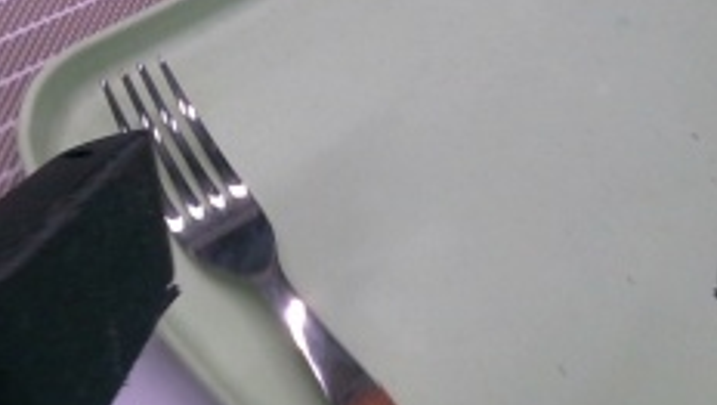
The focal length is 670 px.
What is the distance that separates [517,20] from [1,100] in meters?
0.172

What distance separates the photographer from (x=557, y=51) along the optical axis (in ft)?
0.812

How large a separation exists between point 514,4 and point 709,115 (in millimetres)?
87

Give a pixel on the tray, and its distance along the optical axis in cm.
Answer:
[567, 153], 22.7 cm

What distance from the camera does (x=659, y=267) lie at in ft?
0.707

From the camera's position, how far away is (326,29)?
0.225m

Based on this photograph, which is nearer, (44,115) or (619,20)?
(44,115)

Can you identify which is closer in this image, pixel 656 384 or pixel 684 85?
pixel 656 384

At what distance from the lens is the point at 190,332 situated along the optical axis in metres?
0.171

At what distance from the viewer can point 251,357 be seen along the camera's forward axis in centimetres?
17.3

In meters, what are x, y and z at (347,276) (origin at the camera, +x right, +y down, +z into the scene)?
(-0.003, 0.021, 0.189)

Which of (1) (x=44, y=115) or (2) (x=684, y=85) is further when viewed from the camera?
(2) (x=684, y=85)

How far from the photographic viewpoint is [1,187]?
18.2 centimetres

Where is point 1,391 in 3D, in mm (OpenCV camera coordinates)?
(-35, 19, 68)

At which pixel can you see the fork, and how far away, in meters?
(264, 270), 0.181 meters

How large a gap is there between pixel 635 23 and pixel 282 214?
0.553 ft

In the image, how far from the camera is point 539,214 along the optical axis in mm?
213

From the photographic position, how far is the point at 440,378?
0.182m

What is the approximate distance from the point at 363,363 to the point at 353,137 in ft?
0.231
